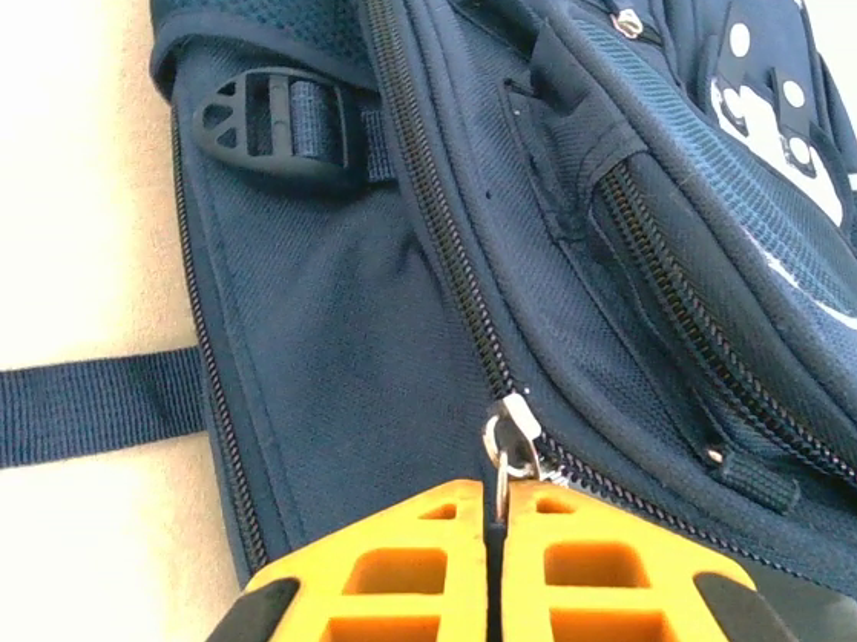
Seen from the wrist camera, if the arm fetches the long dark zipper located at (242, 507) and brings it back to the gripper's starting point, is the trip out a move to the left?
Yes.
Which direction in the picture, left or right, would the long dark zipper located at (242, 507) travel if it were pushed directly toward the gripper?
Right.
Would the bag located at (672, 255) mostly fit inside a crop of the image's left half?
No.
